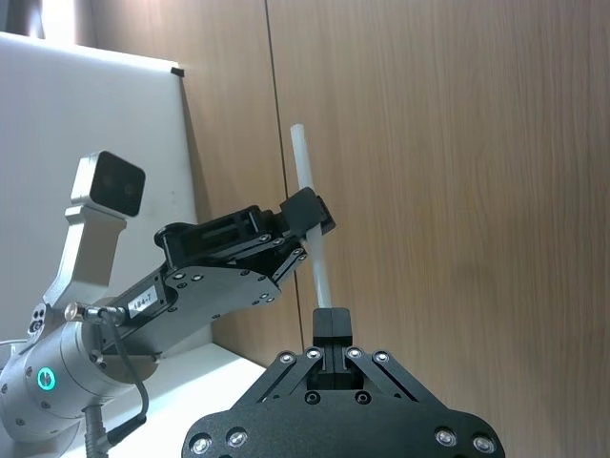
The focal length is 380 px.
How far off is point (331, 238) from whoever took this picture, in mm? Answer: It's 589 mm away.
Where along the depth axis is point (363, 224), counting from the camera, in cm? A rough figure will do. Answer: Around 53 cm.
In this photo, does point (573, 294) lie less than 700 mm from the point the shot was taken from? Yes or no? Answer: Yes.
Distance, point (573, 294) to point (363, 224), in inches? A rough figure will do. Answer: 10 in
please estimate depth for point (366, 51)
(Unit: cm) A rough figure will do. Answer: The camera is 48 cm from point (366, 51).
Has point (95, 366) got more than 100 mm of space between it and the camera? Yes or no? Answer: Yes.
